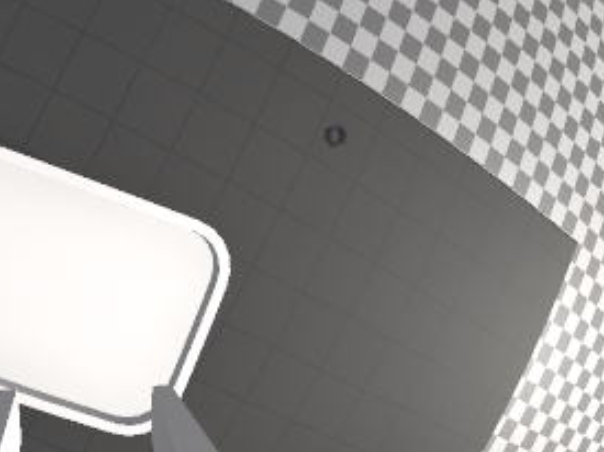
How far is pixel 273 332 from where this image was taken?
1.322 ft

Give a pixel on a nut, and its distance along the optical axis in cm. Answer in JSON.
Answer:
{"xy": [341, 134], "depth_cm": 40.7}

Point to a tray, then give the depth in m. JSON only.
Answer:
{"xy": [42, 284], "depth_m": 0.338}

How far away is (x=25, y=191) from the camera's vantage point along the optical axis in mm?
330

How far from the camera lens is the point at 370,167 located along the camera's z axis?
421 mm

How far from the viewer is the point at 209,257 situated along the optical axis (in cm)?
37.8

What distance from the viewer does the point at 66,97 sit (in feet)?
1.11

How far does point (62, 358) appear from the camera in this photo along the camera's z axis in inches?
13.66

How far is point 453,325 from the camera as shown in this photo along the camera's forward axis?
0.46 metres
